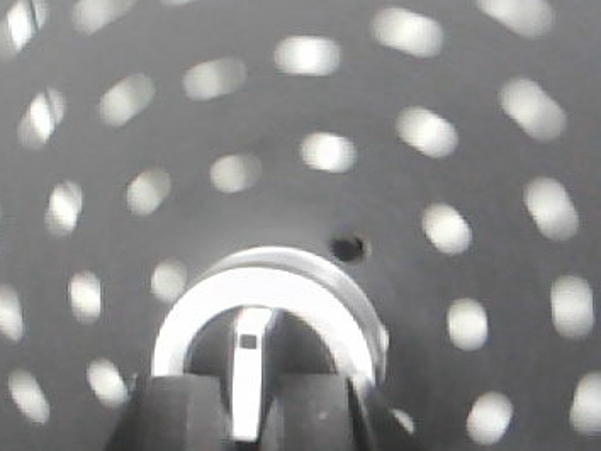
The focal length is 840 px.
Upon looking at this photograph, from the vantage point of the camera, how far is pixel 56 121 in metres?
0.140

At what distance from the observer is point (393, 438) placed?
0.095m

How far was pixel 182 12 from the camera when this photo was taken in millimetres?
136

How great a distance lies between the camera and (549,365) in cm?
14.0

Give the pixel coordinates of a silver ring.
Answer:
(209, 300)

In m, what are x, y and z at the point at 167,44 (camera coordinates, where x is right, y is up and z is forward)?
(-0.022, 0.030, 0.137)

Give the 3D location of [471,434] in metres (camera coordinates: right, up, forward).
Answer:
(0.028, -0.035, 0.143)

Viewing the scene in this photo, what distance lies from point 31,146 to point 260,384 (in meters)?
0.060

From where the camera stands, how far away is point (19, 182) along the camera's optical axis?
14.4 centimetres

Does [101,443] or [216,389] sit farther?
[101,443]

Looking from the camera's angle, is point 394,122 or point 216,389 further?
point 394,122

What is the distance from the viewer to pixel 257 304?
12.5 centimetres

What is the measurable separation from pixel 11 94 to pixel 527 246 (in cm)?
8.8

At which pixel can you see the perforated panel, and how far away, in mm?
[46, 24], 136 mm

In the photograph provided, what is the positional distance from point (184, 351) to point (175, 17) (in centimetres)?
5.5

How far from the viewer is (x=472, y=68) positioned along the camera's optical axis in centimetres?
13.1

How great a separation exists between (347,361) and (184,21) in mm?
61

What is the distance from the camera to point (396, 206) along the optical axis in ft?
0.456
